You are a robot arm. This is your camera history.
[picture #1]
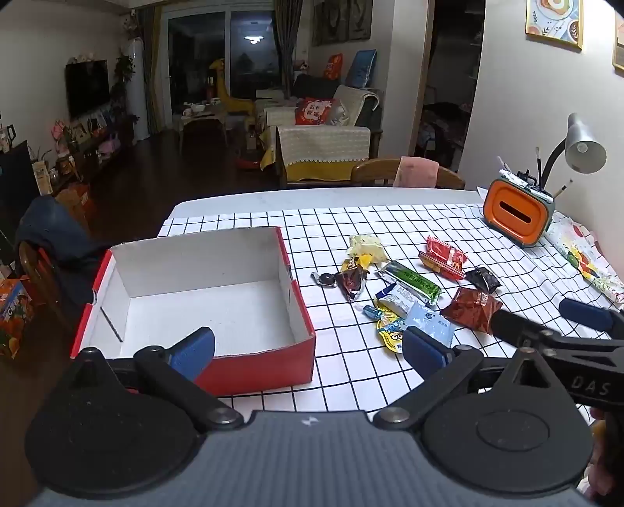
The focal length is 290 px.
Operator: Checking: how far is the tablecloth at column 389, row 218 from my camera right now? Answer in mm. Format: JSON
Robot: {"answer_mm": 692}
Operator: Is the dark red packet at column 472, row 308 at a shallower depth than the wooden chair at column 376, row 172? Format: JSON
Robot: {"answer": true}
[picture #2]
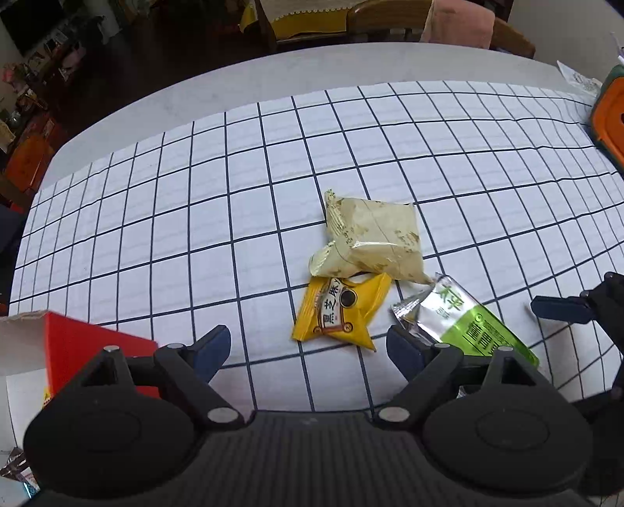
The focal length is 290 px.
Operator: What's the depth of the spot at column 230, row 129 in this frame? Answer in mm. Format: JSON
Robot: {"answer_mm": 275}
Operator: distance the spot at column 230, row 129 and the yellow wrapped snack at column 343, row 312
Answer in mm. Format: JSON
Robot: {"answer_mm": 221}
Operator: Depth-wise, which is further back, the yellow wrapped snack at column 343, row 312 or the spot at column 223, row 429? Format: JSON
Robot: {"answer": "yellow wrapped snack at column 343, row 312"}
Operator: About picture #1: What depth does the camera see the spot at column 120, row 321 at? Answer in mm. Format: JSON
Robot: {"answer_mm": 381}
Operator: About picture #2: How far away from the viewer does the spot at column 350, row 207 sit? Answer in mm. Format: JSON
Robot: {"answer_mm": 182}
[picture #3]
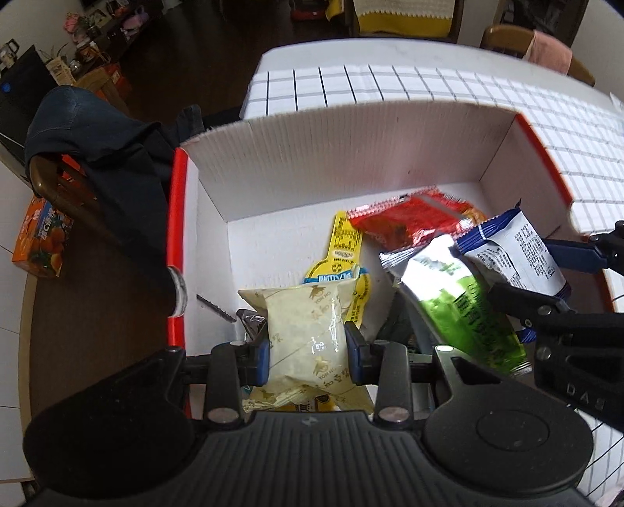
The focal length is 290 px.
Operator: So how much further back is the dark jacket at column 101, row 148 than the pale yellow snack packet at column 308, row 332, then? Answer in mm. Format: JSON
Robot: {"answer_mm": 350}
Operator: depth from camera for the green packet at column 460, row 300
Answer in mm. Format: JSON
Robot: {"answer_mm": 157}
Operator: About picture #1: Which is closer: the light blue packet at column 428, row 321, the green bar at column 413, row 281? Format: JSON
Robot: {"answer": "light blue packet"}
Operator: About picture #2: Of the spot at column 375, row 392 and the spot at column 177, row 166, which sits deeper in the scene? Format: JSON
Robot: {"answer": "spot at column 177, row 166"}
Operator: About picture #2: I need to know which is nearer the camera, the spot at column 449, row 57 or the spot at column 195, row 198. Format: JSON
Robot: {"answer": "spot at column 195, row 198"}
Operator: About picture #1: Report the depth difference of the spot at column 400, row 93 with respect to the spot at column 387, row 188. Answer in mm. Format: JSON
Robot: {"answer_mm": 1162}
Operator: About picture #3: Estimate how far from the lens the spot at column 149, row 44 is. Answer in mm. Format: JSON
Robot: {"answer_mm": 2037}
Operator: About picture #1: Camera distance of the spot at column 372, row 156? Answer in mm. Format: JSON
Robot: {"answer_mm": 2222}
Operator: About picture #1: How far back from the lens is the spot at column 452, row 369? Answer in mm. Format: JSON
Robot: {"answer_mm": 78}
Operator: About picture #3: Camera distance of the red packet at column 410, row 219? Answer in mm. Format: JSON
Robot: {"answer_mm": 206}
